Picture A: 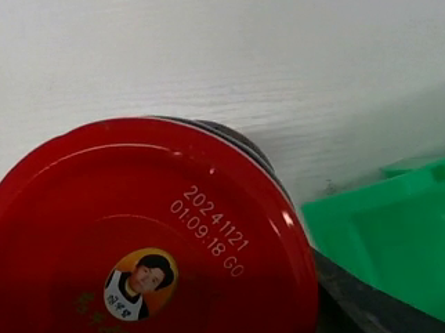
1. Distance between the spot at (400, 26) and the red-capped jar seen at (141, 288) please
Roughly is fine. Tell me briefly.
Around 0.26 m, point to point.
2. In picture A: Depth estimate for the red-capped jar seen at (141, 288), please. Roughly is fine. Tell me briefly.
Estimated at 0.10 m.
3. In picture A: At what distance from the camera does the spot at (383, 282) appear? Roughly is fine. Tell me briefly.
0.30 m or so.
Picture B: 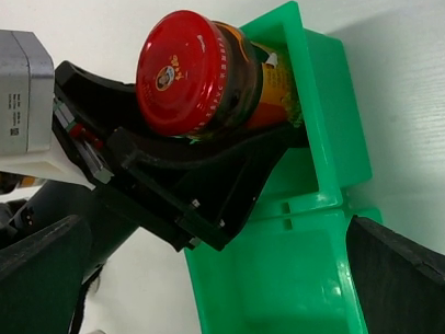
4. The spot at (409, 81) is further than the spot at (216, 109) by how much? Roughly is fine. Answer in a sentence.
It's 0.07 m deeper.
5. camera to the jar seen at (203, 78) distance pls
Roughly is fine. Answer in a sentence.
I'd say 0.21 m.
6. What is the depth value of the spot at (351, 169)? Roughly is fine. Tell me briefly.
Somewhere near 0.27 m.
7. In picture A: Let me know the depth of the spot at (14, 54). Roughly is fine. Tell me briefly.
0.32 m or so.
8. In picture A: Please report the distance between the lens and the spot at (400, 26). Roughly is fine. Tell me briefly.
0.31 m, roughly.
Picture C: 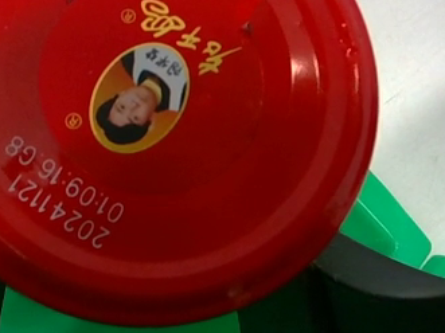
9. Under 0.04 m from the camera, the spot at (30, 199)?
no
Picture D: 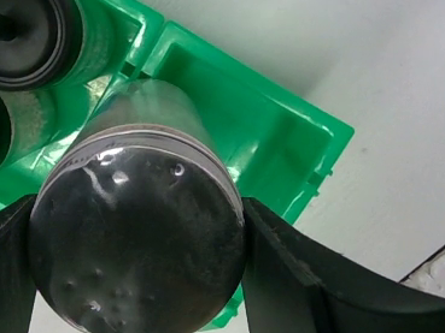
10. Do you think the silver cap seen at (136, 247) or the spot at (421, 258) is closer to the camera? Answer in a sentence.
The silver cap seen at (136, 247) is closer to the camera.
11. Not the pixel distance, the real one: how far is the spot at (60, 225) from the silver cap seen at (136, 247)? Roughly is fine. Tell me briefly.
About 0.02 m.
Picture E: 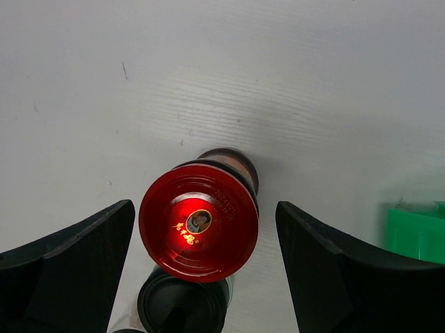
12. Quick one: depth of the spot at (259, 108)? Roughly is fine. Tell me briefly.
Around 0.27 m.
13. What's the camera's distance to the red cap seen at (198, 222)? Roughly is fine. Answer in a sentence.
I'd say 0.15 m.
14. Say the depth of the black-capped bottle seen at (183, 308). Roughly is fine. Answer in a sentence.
I'd estimate 0.18 m.
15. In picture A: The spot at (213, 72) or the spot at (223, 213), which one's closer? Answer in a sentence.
The spot at (223, 213) sits closer.
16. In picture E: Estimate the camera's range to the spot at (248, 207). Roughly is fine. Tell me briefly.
Depth: 0.14 m.
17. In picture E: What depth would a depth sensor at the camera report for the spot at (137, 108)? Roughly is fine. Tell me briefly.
Around 0.28 m.
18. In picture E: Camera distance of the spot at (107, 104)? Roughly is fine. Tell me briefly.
Depth: 0.29 m.
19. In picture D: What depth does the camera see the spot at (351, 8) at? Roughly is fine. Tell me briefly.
Depth: 0.33 m.
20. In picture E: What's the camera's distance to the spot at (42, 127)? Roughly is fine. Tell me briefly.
Close to 0.30 m.
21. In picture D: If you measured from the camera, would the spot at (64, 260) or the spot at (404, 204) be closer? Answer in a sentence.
The spot at (64, 260) is closest.
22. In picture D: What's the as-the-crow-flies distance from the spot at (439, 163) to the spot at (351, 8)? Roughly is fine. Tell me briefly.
0.13 m
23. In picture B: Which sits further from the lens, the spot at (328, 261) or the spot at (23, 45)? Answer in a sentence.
The more distant is the spot at (328, 261).
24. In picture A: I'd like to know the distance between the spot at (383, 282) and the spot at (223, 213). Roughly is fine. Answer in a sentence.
I'd say 0.23 m.
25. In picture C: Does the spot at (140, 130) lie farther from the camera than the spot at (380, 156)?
no
